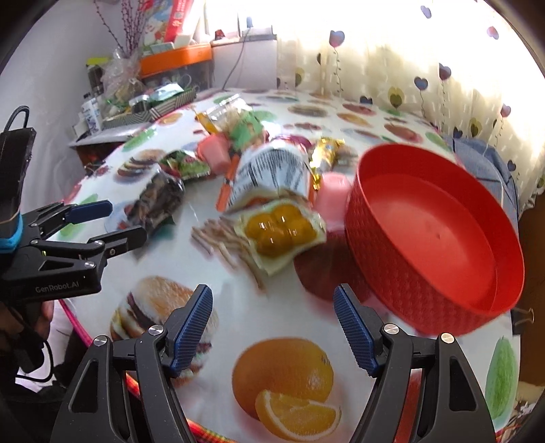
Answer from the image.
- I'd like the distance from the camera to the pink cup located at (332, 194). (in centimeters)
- 17.1cm
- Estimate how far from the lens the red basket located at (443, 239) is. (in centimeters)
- 17.9cm
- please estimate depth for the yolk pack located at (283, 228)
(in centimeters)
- 16.8cm
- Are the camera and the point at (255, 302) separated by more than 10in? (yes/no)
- No
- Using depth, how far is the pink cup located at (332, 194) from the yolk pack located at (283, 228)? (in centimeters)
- 5.2cm
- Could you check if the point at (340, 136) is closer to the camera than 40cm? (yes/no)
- Yes
